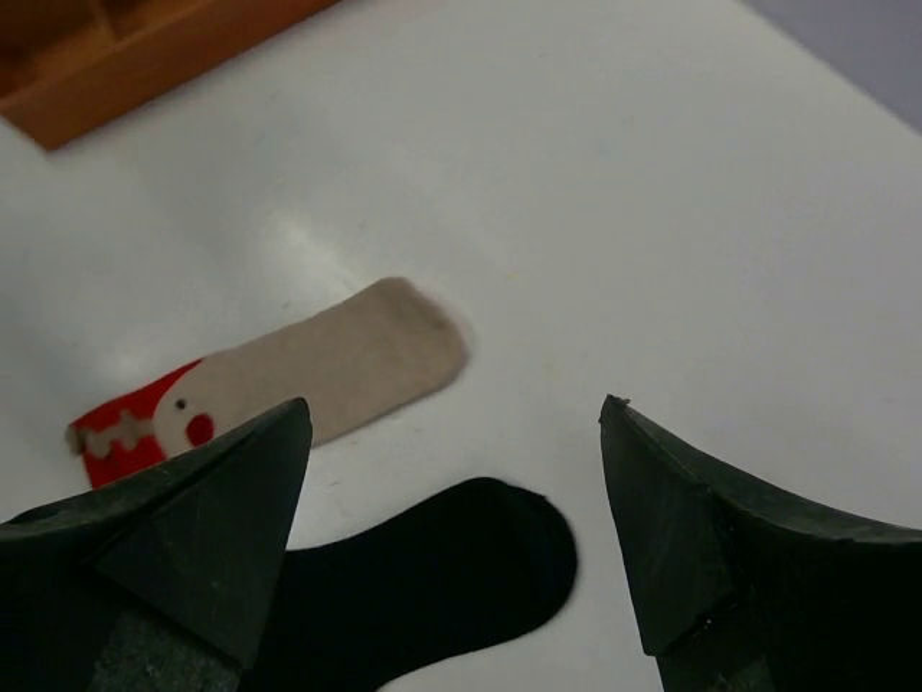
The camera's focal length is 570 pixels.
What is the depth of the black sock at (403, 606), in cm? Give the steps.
Actual size ≈ 8.5 cm
Edge pixels: (373, 529), (427, 665)
Size in pixels = √((427 - 373)² + (665 - 529)²) = 146 px
Distance = focal length · actual size / size in pixels = 570 · 8.5 / 146 = 33.2 cm
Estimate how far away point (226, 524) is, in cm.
9.9
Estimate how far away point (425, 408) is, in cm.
37.4
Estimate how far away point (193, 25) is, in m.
0.391
